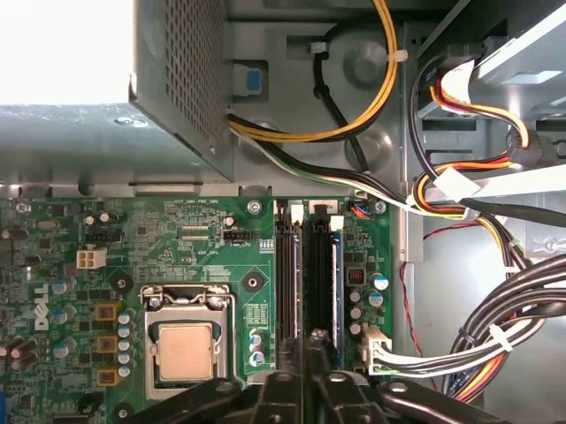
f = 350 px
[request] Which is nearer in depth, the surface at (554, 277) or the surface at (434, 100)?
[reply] the surface at (554, 277)
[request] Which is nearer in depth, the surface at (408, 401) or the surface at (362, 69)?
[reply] the surface at (408, 401)
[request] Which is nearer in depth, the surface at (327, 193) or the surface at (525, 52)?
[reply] the surface at (525, 52)
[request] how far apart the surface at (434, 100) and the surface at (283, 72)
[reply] 9.2 centimeters
